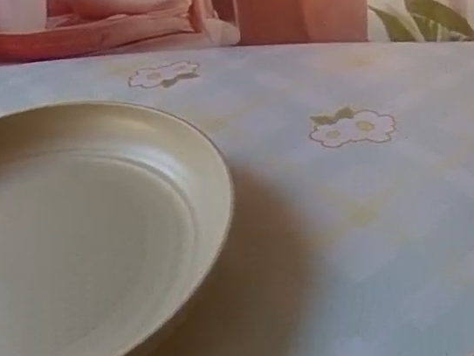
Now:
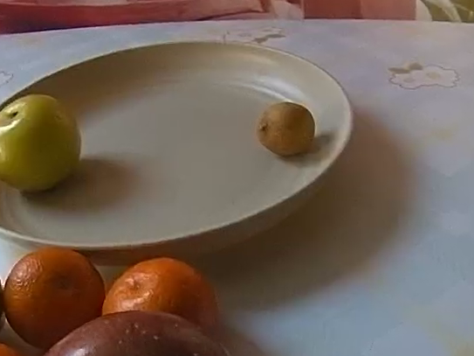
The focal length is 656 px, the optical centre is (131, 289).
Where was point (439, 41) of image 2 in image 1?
[380, 73]
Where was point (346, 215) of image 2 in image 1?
[217, 348]
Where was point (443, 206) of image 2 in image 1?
[344, 332]
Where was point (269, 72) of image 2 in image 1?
[149, 141]
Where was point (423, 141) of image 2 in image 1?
[335, 228]
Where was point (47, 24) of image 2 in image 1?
out of view
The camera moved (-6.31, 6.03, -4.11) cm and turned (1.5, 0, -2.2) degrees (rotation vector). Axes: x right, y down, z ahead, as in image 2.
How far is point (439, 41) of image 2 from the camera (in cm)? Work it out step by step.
Match in image 1: (380, 73)
Lens distortion: too large to triangulate
Depth ~ 39.2 cm
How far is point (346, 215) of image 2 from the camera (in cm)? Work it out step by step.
Match in image 1: (217, 348)
Lens distortion: too large to triangulate
Depth ~ 27.2 cm
